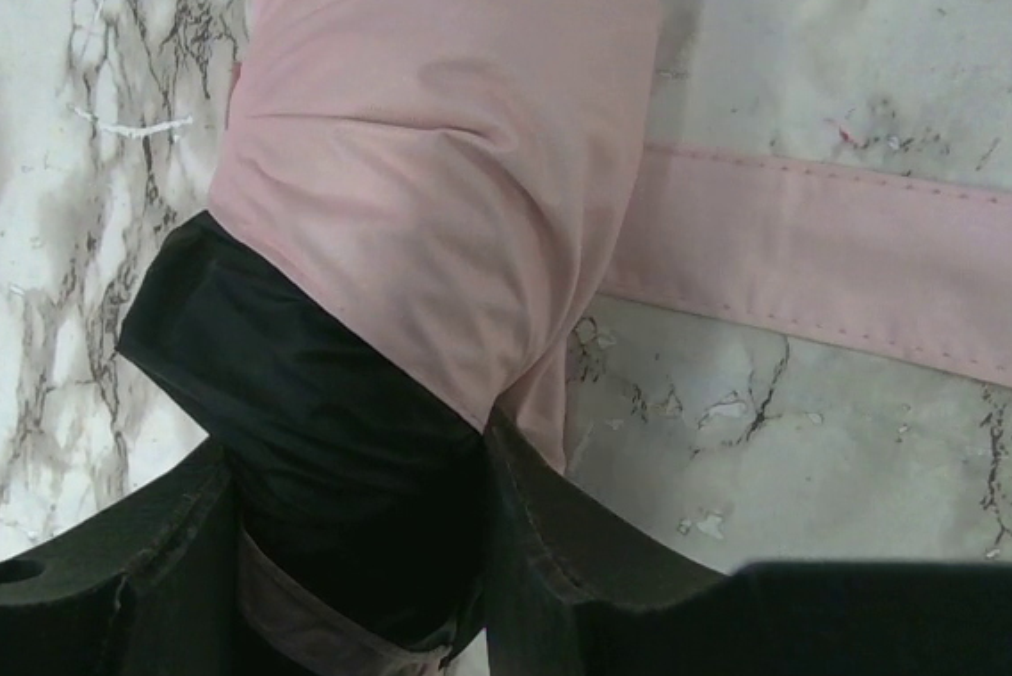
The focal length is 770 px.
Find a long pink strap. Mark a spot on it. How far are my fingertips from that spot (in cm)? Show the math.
Where the fingertips would meet: at (372, 424), depth ≈ 14.9 cm
Long pink strap: at (977, 282), depth ≈ 12.4 cm
Forward = object depth − fingertip depth = 12.4 − 14.9 = -2.5 cm
Right of the fingertips ≈ 9.9 cm
Down from the fingertips ≈ -2.6 cm
Distance = √(forward² + right² + down²) = √((-2.5)² + 9.9² + (-2.6)²) = 10.5 cm
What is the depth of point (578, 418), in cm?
15.6
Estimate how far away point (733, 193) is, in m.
0.138
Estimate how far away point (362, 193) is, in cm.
10.9
